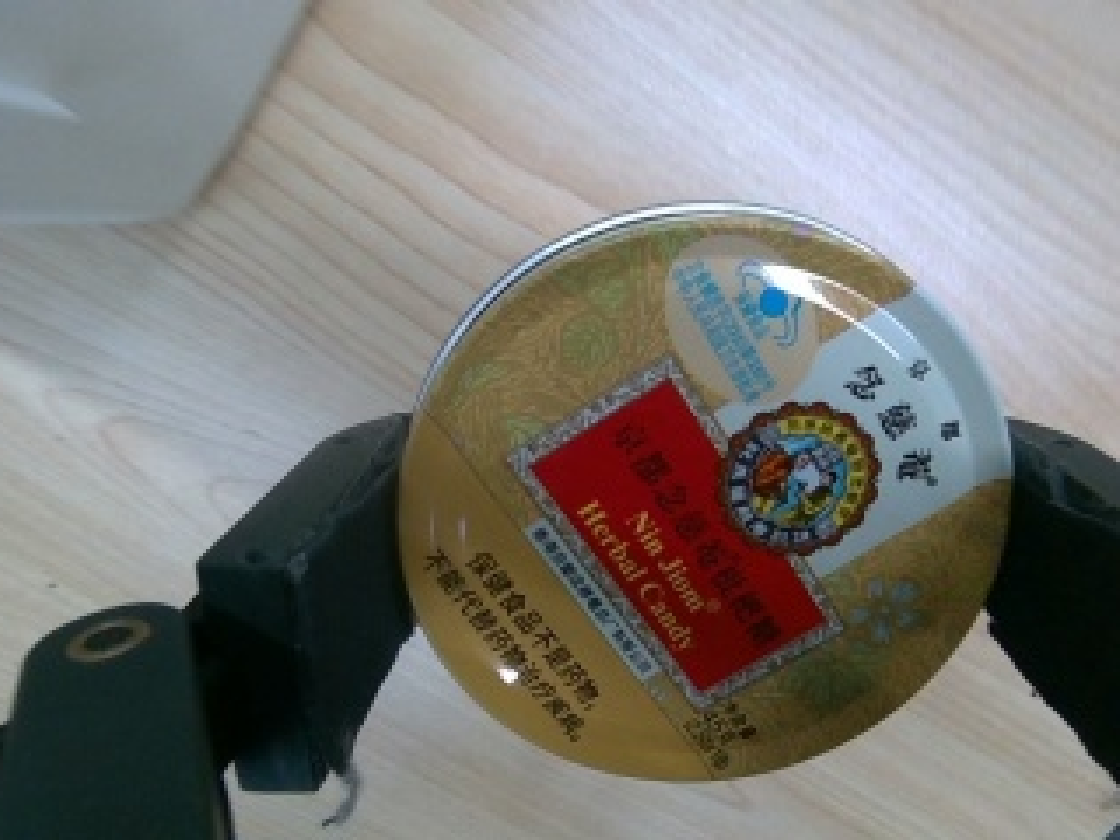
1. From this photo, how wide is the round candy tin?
I'd estimate 2.3 in.
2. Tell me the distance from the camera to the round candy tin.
Approximately 2.8 in.
